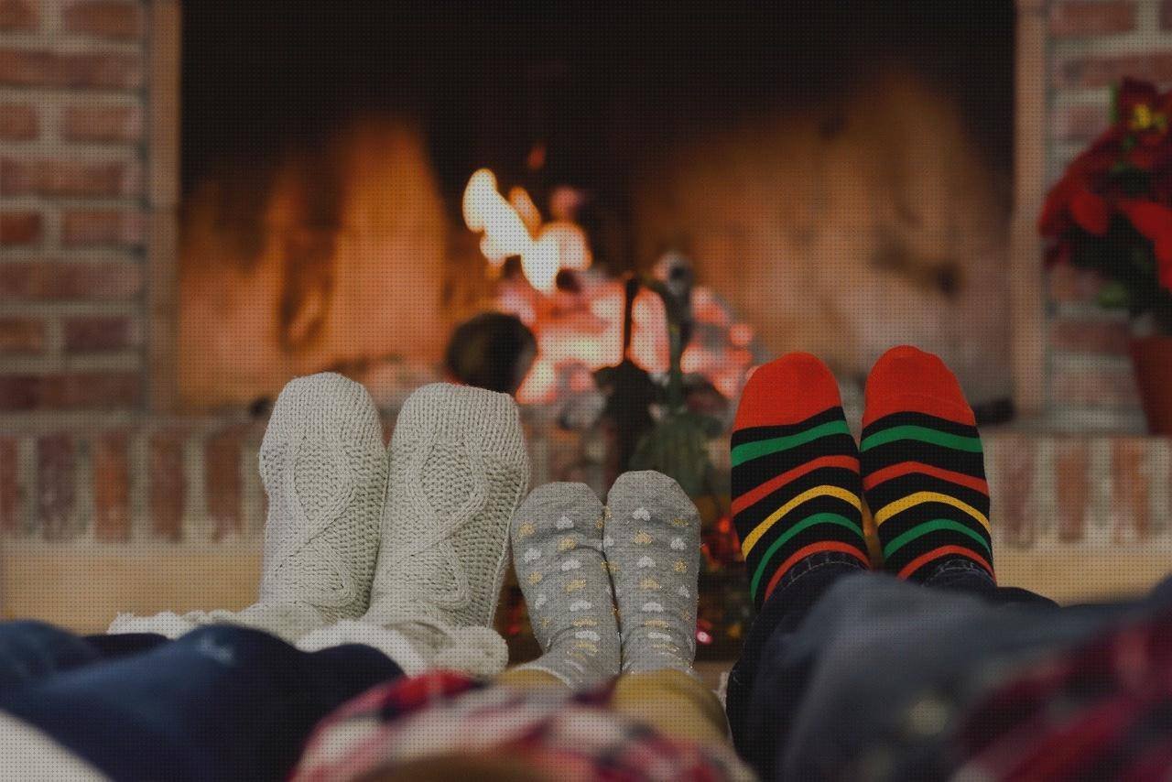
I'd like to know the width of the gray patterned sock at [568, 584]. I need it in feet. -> 0.2
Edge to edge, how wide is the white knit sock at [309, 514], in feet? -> 0.3
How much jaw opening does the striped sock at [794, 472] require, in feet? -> 0.3
